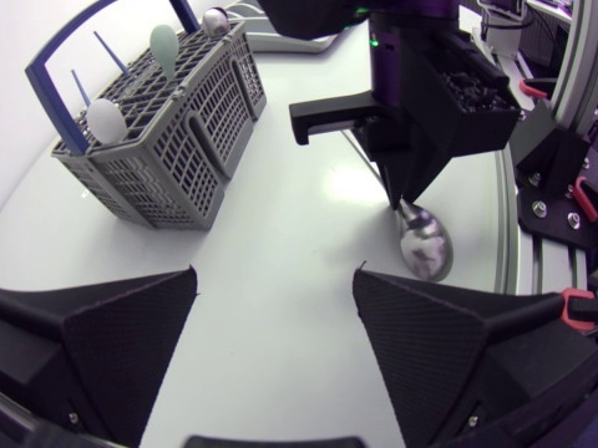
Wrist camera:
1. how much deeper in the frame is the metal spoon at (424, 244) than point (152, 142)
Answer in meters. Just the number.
0.033
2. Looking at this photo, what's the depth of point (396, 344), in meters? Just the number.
0.077
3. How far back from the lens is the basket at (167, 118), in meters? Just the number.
0.176
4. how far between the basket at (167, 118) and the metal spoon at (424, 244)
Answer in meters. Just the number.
0.210
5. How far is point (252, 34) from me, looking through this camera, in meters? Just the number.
0.406
